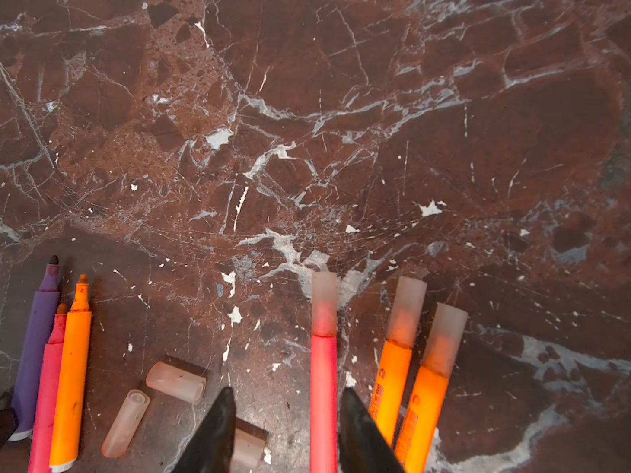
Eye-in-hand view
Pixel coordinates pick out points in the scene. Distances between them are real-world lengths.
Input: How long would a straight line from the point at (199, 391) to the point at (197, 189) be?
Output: 13.0 centimeters.
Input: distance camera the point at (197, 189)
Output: 21.1 centimeters.
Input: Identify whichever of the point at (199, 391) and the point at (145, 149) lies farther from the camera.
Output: The point at (145, 149).
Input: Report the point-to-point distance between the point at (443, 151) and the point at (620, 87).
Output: 10.1 centimeters.
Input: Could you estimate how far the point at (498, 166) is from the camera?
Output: 19.2 centimeters.
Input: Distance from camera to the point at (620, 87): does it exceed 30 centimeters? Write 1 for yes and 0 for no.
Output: 0
